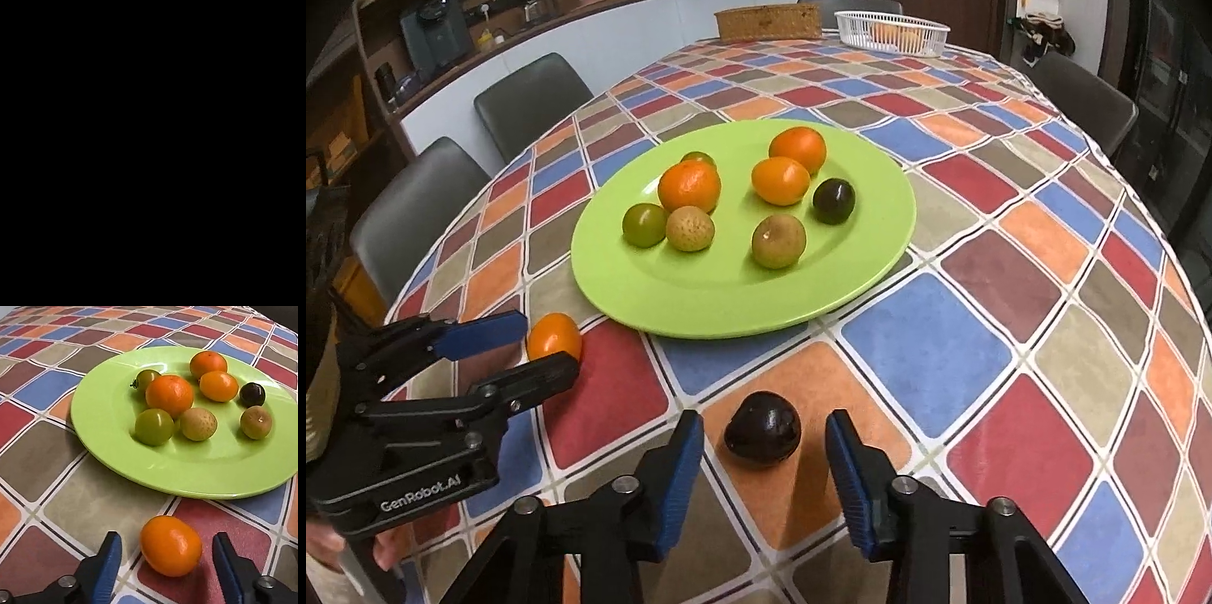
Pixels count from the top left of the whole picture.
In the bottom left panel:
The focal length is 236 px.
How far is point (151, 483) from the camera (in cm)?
13.8
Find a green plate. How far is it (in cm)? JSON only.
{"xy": [130, 455], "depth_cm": 15.6}
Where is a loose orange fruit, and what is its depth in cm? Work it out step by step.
Location: (171, 545)
Edge pixels: (141, 531), (199, 562)
Size in pixels = √((199 − 141)² + (562 − 531)²) = 66 px
Actual size ≈ 3.4 cm
Distance = focal length × actual size / size in pixels = 236 × 3.4 / 66 = 12.2 cm
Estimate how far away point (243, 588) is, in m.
0.075
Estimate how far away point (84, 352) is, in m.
0.288
